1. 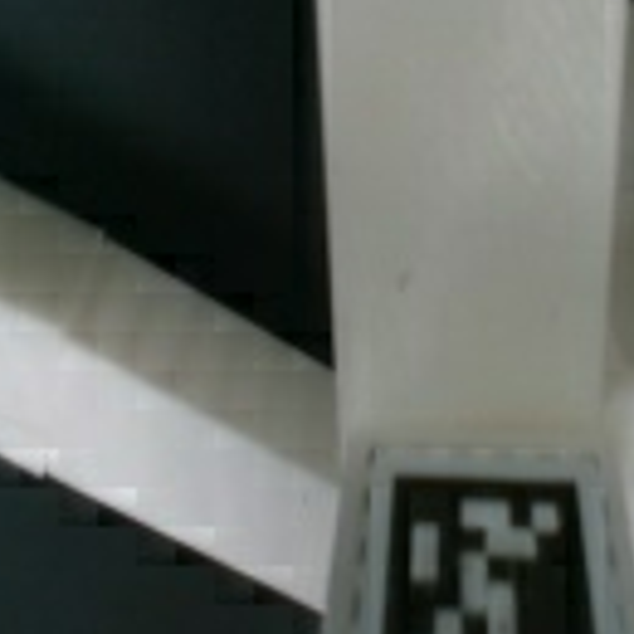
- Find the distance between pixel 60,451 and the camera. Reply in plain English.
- 17.7 cm, roughly.
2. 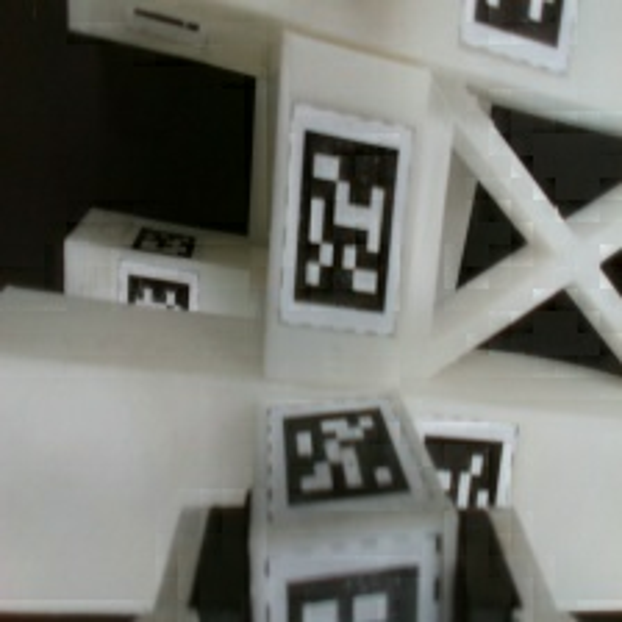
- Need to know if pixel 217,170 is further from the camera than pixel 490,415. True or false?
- True.
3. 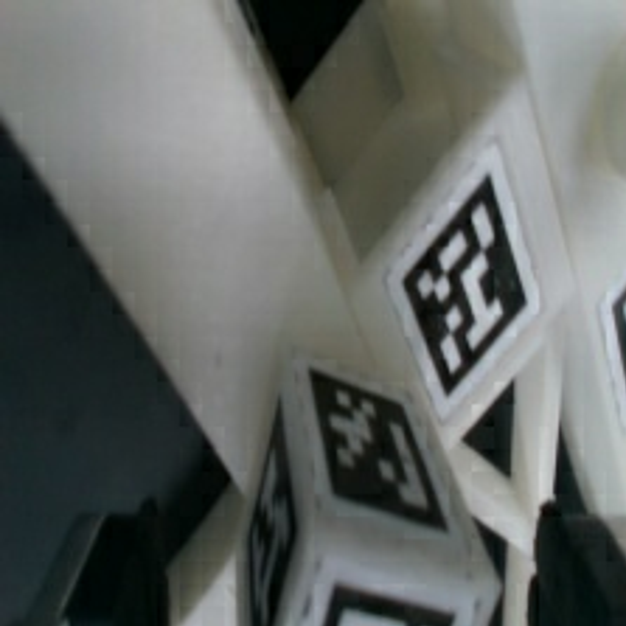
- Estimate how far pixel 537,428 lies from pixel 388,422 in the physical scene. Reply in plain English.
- roughly 5.7 cm
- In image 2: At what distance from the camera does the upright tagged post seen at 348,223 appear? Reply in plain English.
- Looks like 8.8 cm.
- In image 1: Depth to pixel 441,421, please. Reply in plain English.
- It's about 8.4 cm away.
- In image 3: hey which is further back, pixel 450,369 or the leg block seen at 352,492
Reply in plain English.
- The more distant is pixel 450,369.
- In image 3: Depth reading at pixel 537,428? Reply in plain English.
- Close to 11.5 cm.
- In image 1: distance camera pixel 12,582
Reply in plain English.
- 22.3 cm from the camera.
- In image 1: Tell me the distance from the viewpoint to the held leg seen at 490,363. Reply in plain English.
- About 8.6 cm from the camera.
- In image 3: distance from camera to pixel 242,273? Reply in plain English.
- 7.9 cm from the camera.
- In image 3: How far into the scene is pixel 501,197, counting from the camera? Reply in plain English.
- The depth is 8.5 cm.
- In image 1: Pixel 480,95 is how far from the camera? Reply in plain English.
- 7.8 cm.
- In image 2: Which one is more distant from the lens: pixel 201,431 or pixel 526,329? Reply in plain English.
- pixel 526,329
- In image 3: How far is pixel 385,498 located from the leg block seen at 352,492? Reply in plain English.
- Looks like 0.6 cm.
